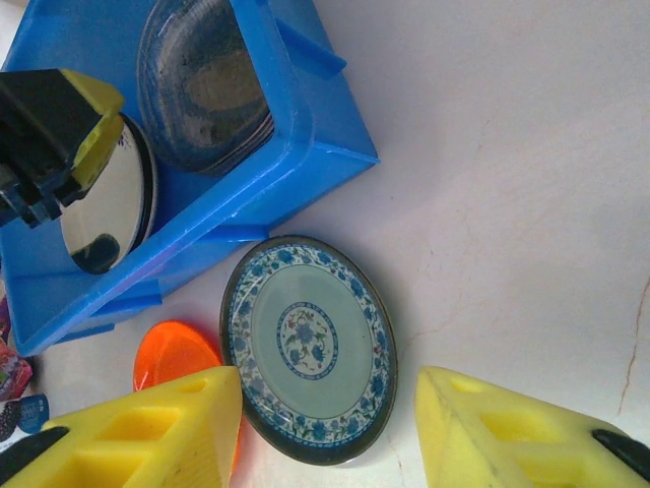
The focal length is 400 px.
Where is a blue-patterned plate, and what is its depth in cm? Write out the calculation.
Pixel: (308, 340)
Edge pixels: (268, 240), (352, 457)
Size in pixels = sqrt((352 - 268)^2 + (457 - 240)^2) = 233 px
Real size: about 14.8 cm
Depth = focal length * real size / size in pixels = 400 * 14.8 / 233 = 25.4 cm
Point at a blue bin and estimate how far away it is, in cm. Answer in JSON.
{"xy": [321, 146], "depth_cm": 17.8}
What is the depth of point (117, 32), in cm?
33.9
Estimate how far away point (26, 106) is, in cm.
22.6
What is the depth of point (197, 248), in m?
0.26
